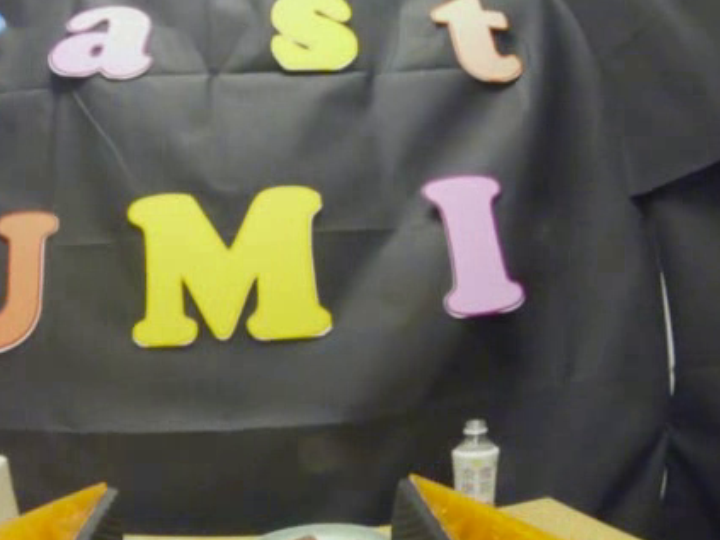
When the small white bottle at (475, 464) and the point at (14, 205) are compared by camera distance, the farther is the point at (14, 205).
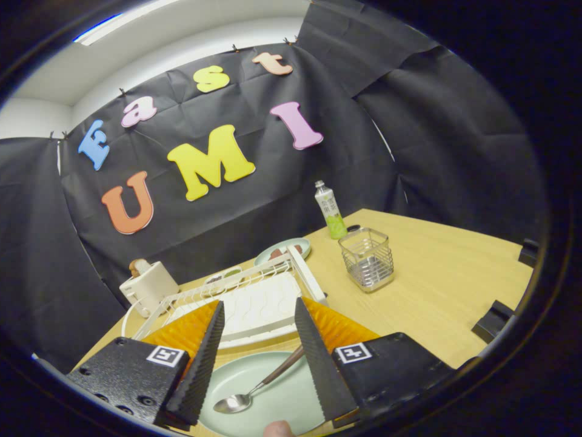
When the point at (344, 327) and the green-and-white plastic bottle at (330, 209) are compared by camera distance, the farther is the green-and-white plastic bottle at (330, 209).
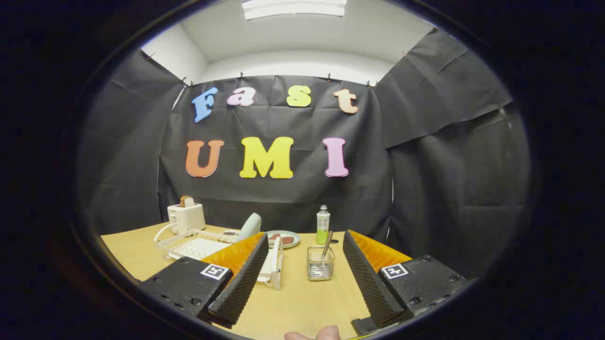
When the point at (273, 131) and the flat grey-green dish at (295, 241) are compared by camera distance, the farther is the point at (273, 131).
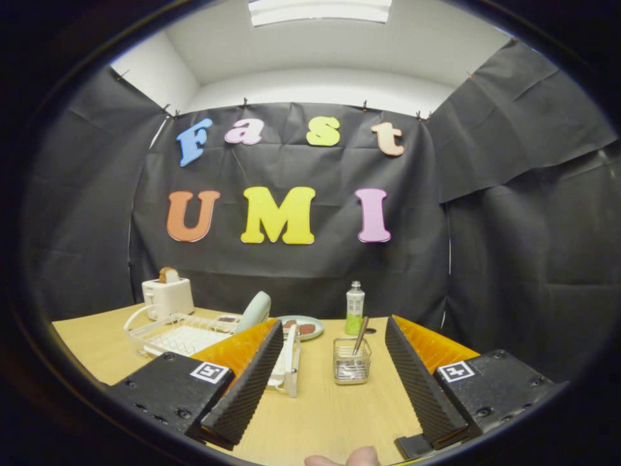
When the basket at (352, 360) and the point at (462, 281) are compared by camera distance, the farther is the point at (462, 281).
